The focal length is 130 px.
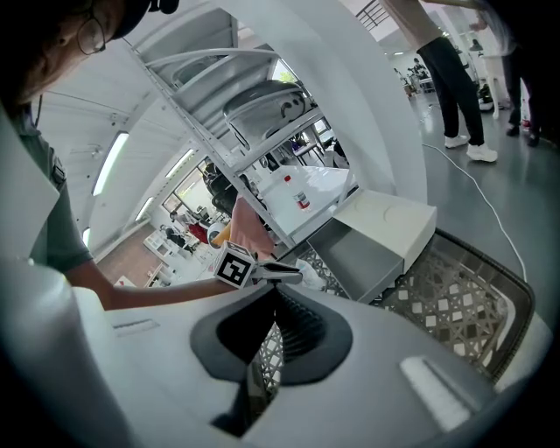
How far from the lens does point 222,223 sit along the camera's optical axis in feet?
4.330

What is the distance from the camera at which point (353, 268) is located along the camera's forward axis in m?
0.304

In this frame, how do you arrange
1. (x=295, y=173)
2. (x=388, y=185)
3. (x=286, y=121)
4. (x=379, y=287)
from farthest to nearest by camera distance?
(x=295, y=173), (x=286, y=121), (x=388, y=185), (x=379, y=287)

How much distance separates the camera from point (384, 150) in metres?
0.300

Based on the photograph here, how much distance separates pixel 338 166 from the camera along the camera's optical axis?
3.346 ft

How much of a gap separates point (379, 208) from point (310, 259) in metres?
0.264

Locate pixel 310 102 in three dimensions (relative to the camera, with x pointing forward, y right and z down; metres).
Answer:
(0.496, 0.153, -0.568)

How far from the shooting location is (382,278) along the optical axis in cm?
19.6

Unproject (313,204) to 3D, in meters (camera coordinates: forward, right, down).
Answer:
(0.726, 0.200, -0.098)

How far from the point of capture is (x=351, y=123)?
1.097ft

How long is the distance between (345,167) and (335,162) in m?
0.093

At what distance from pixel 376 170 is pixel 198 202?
17.747ft

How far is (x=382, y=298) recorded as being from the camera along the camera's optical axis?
0.219 meters

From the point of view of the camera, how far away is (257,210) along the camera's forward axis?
54.5cm

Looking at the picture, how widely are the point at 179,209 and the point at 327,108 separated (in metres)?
5.863

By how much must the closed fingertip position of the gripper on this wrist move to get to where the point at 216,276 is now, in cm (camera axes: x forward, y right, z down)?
(12.6, -11.2, 5.2)

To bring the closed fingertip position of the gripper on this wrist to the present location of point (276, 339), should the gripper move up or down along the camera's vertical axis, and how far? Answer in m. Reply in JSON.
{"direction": "down", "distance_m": 0.273}

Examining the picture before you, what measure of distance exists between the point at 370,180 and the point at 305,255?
0.389 metres

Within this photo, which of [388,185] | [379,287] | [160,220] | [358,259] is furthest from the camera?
[160,220]

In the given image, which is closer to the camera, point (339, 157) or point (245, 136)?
point (245, 136)

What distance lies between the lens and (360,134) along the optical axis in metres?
0.334

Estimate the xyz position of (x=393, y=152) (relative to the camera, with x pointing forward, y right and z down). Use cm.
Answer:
(29.1, 34.1, -20.5)

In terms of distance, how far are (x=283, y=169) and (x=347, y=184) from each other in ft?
5.174

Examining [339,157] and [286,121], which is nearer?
[286,121]

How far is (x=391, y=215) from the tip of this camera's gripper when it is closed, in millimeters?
321

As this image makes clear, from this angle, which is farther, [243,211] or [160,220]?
[160,220]

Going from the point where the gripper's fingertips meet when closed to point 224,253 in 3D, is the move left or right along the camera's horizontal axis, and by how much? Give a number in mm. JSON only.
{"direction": "left", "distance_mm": 95}
